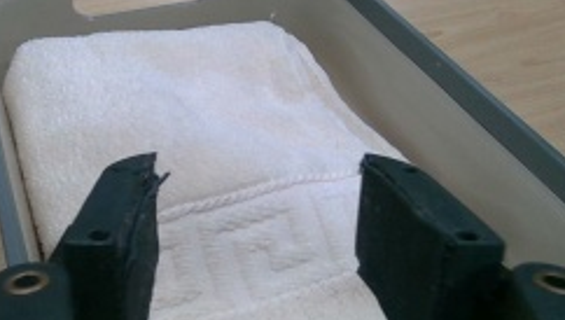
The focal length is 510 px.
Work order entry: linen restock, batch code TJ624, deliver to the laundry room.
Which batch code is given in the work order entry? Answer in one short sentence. The batch code is TJ624.
Estimate the distance that separates the towel near [225, 176] and point [339, 57]. (in centimeters) Digits only. 13
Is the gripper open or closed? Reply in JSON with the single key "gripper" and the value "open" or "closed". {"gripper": "open"}
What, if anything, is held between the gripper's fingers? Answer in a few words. Nothing
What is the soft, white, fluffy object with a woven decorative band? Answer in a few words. A folded towel
Farther one, point [339, 57] or the towel near [225, 176]? point [339, 57]
If I'm looking through this camera, how far away is point [549, 288], in centimeters? Digits only. 7
